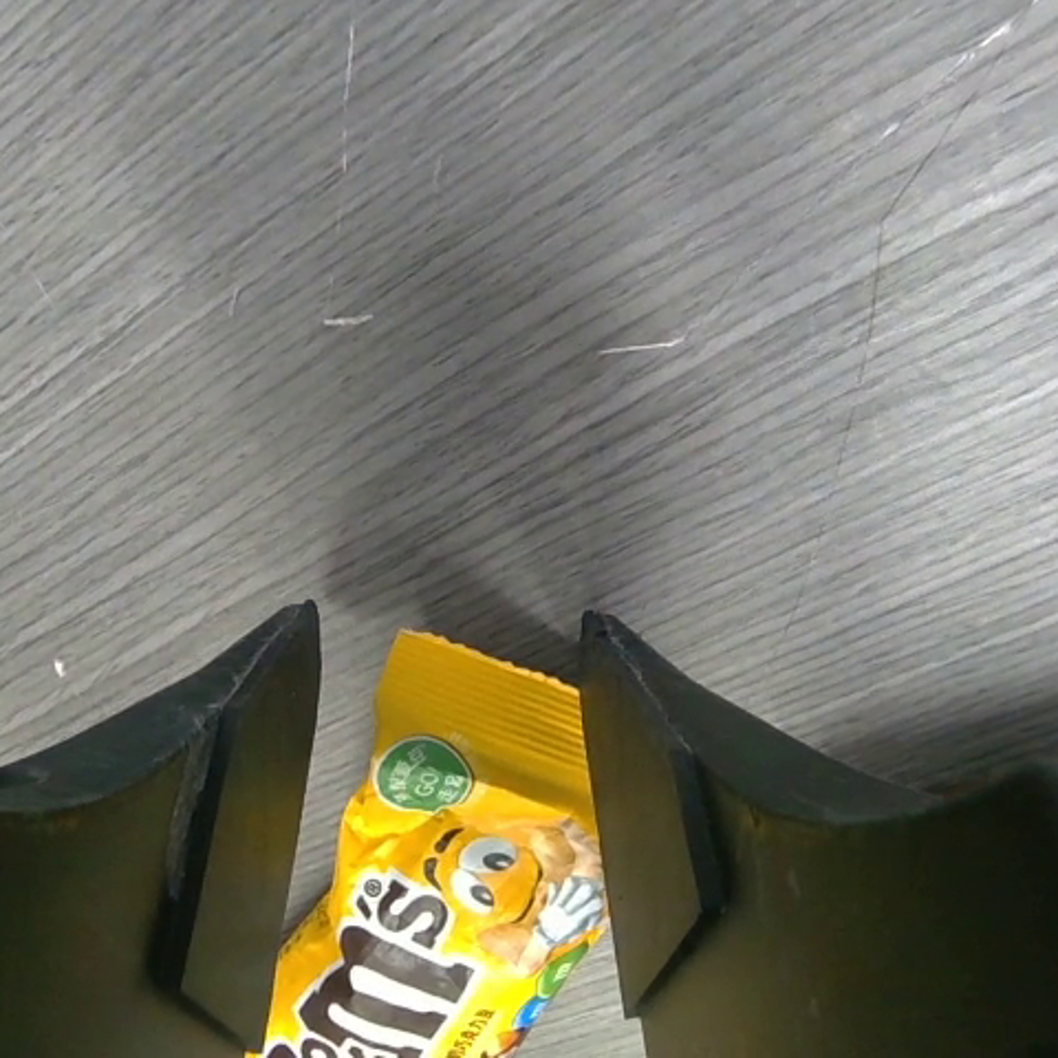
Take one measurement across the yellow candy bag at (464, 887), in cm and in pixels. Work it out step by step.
Physical size ≈ 4.7 cm
Endpoints: (340, 842), (597, 936)
Size in the image = √((597 − 340)² + (936 − 842)²) = 274 px
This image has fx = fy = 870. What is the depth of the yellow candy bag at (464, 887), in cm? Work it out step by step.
Depth = focal length × physical size ÷ size in the image = 870 × 4.7 ÷ 274 = 14.9 cm
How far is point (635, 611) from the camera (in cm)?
14.8
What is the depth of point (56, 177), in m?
0.14
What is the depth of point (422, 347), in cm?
13.9
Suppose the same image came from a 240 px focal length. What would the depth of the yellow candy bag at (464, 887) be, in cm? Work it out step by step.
Depth = focal length × physical size ÷ size in the image = 240 × 4.7 ÷ 274 = 4.1 cm
